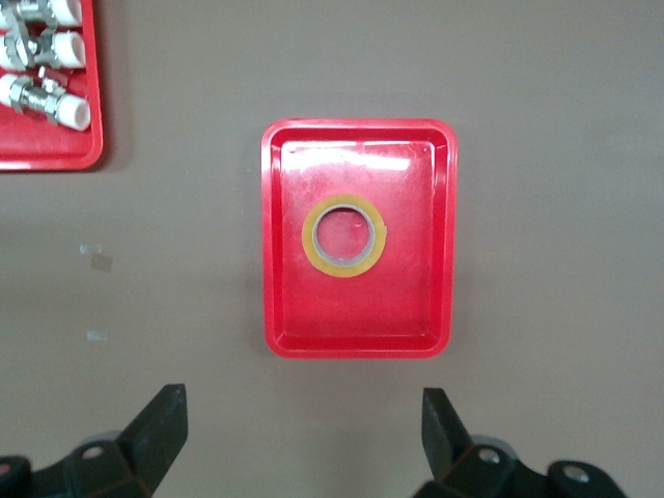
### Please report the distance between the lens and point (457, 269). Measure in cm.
58.7 cm

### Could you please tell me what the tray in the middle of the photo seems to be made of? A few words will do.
Shiny, smooth plastic

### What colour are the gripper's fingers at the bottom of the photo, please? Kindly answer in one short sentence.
The gripper's fingers are black.

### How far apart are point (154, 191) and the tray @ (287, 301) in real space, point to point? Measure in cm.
24.9 cm

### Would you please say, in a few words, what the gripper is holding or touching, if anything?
Nothing at all

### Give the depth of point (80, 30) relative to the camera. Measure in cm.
53.0 cm

